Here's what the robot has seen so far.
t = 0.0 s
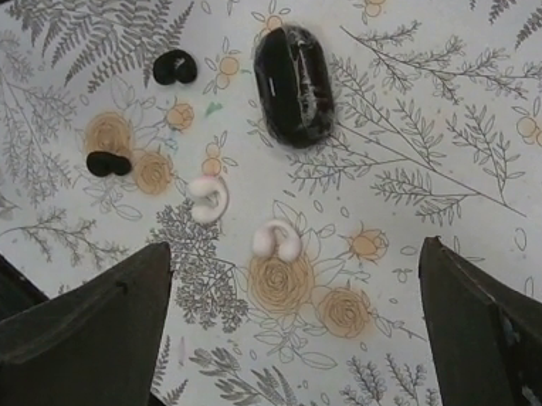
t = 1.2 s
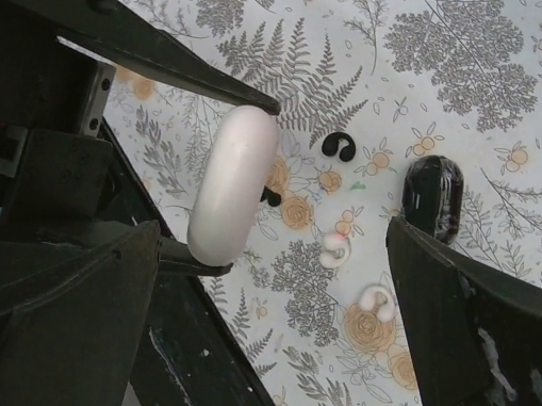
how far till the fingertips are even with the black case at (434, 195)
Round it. roughly 9 cm
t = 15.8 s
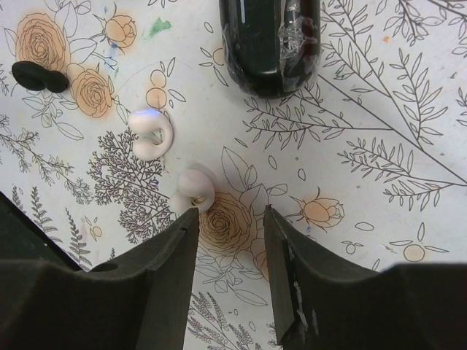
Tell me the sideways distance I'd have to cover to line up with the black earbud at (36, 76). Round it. 11 cm left
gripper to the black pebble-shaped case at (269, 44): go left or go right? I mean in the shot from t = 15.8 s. right
